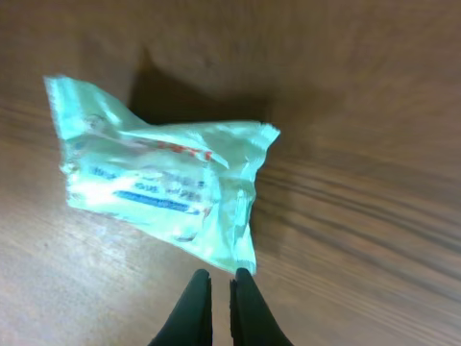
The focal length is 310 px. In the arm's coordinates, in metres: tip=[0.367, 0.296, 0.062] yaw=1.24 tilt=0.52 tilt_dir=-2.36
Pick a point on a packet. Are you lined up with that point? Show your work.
Packet: at (164, 176)
Going straight down, the gripper lands at: (281, 215)
Gap right in the image ≈ -0.044 m
Gap up in the image ≈ 0.023 m
Image right, in the arm's axes = (cos(yaw), sin(yaw)) = (cos(1.24), sin(1.24)) = (0.325, 0.946)
Image up, in the arm's axes = (-sin(yaw), cos(yaw)) = (-0.946, 0.325)
Move = gap right * image right + gap up * image up = -0.044 * (0.325, 0.946) + 0.023 * (-0.946, 0.325) = (-0.036, -0.034) m
Goal = tip + move = (0.367, 0.296) + (-0.036, -0.034) = (0.331, 0.262) m
Length of the move = sqrt((-0.036)^2 + (-0.034)^2) = 0.050 m
Lined up (within 0.02 m)? 0.050 >= 0.02, so no
